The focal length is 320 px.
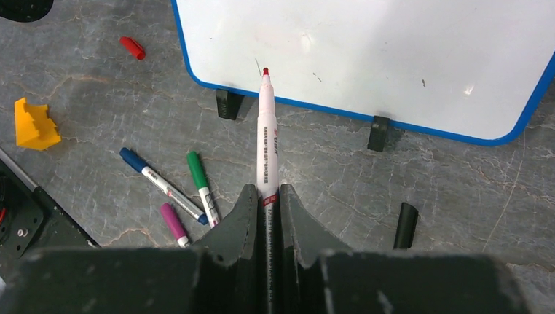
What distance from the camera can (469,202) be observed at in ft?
0.839

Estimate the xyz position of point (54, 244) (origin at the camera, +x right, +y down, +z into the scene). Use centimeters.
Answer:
(-27.6, 10.8, 38.3)

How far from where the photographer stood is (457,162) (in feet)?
0.864

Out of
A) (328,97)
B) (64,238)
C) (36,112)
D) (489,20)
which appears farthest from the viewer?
(36,112)

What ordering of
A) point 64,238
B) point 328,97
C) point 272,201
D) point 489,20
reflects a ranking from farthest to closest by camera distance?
point 64,238 → point 328,97 → point 489,20 → point 272,201

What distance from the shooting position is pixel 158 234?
34.1cm

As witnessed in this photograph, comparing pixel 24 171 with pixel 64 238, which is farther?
pixel 24 171

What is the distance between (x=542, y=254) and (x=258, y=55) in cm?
27.4

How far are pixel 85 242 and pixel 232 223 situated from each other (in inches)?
13.99

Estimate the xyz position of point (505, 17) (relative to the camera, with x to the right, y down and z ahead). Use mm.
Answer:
(135, -82, 185)

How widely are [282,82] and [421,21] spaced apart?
122 millimetres

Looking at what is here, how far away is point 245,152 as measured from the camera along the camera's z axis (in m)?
0.326

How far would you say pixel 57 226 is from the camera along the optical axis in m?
0.386

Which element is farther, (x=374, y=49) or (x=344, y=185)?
(x=344, y=185)

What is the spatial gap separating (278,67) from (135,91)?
0.211 meters

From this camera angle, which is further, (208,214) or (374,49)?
(208,214)

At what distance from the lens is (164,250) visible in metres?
0.035

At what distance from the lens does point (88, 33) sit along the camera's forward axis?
0.436 m

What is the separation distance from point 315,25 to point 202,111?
0.166 m

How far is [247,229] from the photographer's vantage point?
0.298 feet

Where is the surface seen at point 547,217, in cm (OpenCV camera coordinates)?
(20.5, 4.6, 23.8)

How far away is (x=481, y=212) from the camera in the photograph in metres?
0.252

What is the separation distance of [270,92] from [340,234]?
0.165 metres
